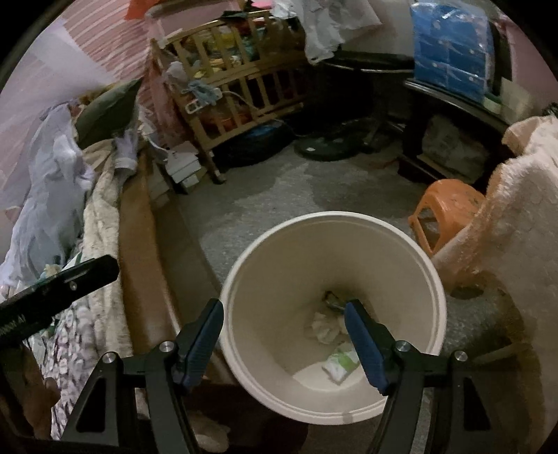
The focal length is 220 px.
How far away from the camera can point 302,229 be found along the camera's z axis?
304 millimetres

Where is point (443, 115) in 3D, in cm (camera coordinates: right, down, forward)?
(58.2, -47.2, 49.3)

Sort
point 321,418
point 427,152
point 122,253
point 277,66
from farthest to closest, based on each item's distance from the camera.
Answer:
point 277,66, point 427,152, point 122,253, point 321,418

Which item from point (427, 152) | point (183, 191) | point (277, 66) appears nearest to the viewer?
point (427, 152)

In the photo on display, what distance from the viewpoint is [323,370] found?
36.3cm

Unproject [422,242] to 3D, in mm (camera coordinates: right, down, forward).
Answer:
(452, -15, 580)

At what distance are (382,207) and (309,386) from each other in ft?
2.176

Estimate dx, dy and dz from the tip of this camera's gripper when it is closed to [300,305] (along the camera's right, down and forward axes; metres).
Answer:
(0.037, 0.077, 0.283)

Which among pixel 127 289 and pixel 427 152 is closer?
pixel 127 289

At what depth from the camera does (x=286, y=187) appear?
0.923 metres

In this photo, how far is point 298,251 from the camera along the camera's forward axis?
328 millimetres

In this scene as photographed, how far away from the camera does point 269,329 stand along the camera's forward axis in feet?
1.186

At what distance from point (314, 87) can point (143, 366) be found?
127.1cm

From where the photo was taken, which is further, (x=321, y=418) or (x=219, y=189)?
(x=219, y=189)

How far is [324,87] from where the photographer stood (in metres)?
0.865

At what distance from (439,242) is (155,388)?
0.638 meters

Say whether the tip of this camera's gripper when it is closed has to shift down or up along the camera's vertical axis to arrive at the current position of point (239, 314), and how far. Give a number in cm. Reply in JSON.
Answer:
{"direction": "down", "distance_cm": 4.8}

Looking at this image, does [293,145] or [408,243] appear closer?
[408,243]

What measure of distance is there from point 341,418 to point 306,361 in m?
0.249

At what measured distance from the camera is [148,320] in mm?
168

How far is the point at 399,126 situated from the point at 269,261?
3.570 feet

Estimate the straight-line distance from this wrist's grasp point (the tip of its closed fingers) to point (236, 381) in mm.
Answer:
113

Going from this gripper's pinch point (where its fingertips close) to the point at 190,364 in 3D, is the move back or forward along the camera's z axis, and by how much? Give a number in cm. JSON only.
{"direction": "back", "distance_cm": 6.1}

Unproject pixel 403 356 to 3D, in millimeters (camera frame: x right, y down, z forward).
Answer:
(47, 41, 64)

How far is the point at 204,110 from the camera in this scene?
0.789 metres

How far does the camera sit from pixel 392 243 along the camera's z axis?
268mm

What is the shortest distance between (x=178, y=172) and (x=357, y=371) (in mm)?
1119
